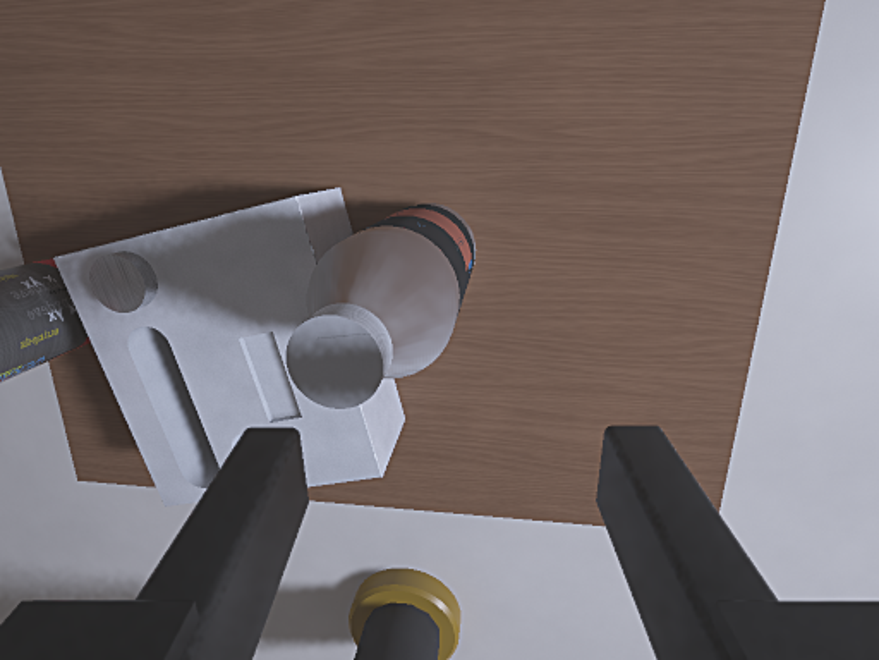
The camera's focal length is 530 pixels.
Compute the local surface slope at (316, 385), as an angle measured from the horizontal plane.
0°
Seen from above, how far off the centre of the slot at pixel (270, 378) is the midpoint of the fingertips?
13 centimeters
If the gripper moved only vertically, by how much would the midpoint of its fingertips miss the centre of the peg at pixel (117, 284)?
20 centimeters
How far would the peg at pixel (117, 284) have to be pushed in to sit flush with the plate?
1 centimeter
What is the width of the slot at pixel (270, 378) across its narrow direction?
2 centimeters
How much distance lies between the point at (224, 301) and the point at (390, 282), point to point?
15 centimeters
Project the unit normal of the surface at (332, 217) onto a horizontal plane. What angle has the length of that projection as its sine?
90°
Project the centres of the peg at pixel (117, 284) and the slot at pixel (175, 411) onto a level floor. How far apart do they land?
8 centimeters
